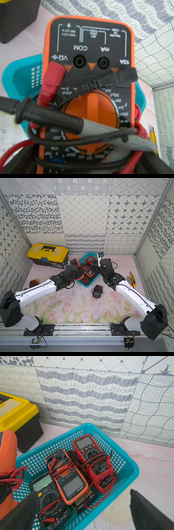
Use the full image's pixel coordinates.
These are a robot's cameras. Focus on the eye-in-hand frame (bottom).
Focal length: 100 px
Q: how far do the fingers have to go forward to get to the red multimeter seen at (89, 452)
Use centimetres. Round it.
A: 23
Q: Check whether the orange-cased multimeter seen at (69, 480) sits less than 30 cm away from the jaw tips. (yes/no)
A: Yes.
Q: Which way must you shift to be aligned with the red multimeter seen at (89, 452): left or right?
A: right
